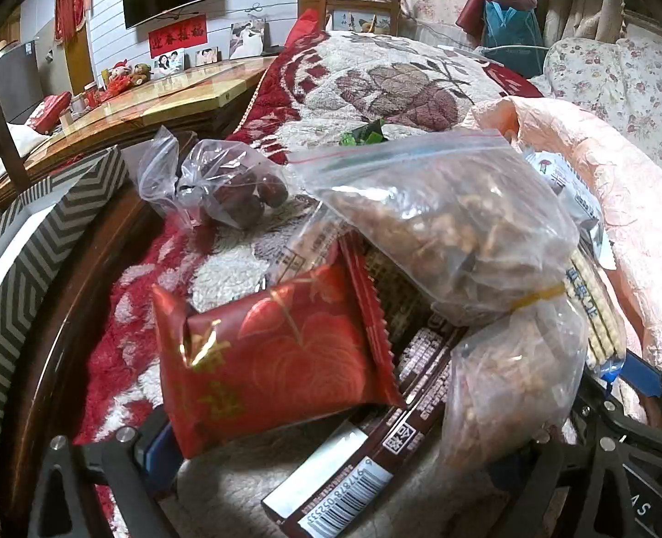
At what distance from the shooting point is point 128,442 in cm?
5.6

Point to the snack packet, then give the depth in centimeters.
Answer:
(268, 363), 7.0 centimeters

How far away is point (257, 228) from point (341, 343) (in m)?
0.108

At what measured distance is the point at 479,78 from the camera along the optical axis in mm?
332

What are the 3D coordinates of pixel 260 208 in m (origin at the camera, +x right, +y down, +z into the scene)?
(-0.040, -0.035, 0.154)

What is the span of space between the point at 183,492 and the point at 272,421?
0.180 ft

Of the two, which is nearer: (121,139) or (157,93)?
(121,139)

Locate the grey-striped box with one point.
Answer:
(25, 271)

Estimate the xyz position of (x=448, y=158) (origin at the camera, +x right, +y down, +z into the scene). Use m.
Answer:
(0.043, -0.042, 0.092)

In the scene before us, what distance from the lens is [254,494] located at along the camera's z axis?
71mm

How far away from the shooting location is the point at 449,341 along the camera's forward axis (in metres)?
0.088

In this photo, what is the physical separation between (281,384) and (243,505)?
5.3cm

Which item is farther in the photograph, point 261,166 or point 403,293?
point 261,166

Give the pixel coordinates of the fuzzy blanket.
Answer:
[227,271]

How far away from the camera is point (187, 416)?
0.065 metres

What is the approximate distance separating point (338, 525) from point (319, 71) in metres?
0.457

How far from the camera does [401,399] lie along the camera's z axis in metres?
0.076

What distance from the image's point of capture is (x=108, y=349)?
113mm

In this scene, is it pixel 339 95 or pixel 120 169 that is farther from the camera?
pixel 339 95

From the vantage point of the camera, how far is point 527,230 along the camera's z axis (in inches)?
3.00
